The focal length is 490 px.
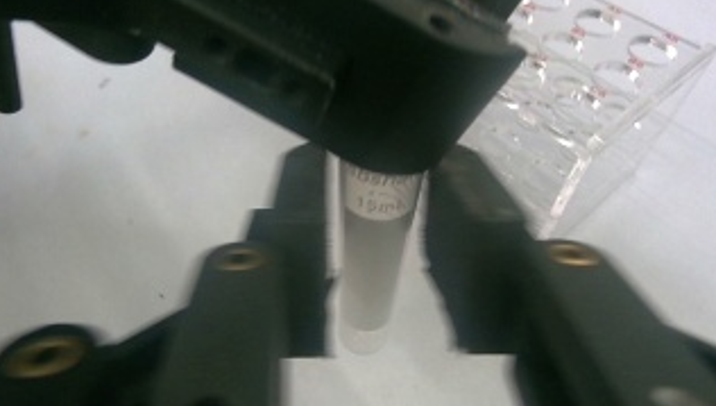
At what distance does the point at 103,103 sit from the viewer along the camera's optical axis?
0.899 ft

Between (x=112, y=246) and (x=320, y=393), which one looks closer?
(x=320, y=393)

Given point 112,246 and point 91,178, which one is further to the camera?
point 91,178

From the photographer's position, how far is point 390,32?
0.075 metres

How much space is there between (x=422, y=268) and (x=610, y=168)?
10.3 cm

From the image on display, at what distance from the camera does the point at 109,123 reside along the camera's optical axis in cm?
26.5

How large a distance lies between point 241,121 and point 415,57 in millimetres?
205

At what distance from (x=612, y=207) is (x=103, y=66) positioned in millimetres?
293

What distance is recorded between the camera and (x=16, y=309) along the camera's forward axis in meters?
0.202

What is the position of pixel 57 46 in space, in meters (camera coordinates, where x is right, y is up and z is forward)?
(-0.192, 0.100, 0.303)

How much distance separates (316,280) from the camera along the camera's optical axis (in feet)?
0.250

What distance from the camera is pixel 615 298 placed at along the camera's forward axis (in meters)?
0.064

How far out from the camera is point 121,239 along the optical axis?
222 mm

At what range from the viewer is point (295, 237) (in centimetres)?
7.6

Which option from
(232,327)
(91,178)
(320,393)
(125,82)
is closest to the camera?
(232,327)

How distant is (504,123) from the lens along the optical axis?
0.186m

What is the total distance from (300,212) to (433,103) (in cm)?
2.8

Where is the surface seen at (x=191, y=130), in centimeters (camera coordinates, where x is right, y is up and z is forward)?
(-9.0, 3.9, 26.2)

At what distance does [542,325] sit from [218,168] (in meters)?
0.206

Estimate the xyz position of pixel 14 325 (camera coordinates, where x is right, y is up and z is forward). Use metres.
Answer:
(-0.141, -0.050, 0.198)

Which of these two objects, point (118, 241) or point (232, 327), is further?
point (118, 241)

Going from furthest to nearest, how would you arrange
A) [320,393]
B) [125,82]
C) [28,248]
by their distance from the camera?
[125,82], [28,248], [320,393]
